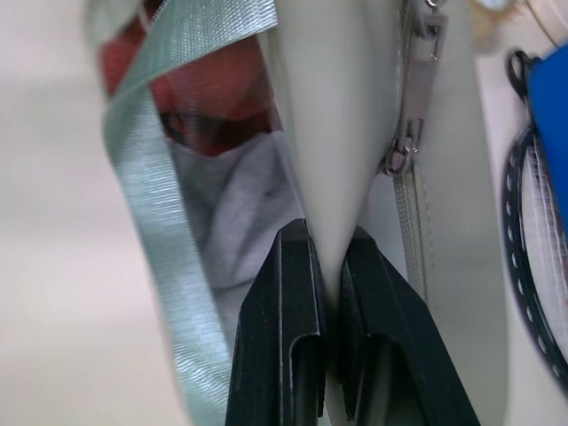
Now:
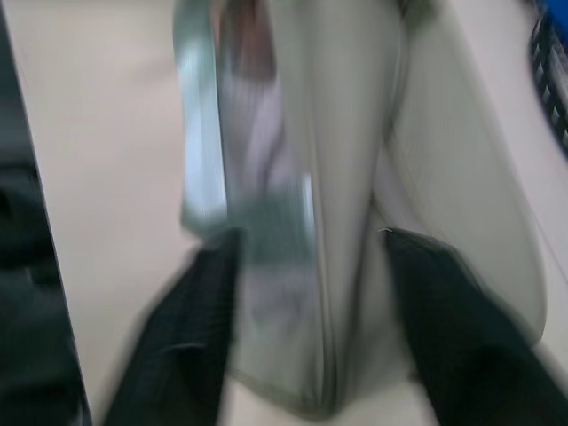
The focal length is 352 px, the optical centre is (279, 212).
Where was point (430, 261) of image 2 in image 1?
on the gripper
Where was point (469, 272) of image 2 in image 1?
on the gripper
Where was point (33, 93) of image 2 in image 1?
out of view
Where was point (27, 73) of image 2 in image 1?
out of view
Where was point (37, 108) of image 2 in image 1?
out of view
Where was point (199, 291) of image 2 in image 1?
on the gripper
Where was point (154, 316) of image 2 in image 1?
on the gripper
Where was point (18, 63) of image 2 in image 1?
out of view
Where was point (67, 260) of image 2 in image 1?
out of view
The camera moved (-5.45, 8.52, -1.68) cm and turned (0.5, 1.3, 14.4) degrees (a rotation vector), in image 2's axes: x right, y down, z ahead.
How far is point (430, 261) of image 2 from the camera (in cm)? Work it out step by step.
Match in image 1: it moves with the camera, so can't triangulate
Estimated depth ≈ 7.9 cm
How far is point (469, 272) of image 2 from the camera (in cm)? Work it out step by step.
Match in image 1: it moves with the camera, so can't triangulate
Estimated depth ≈ 7.7 cm
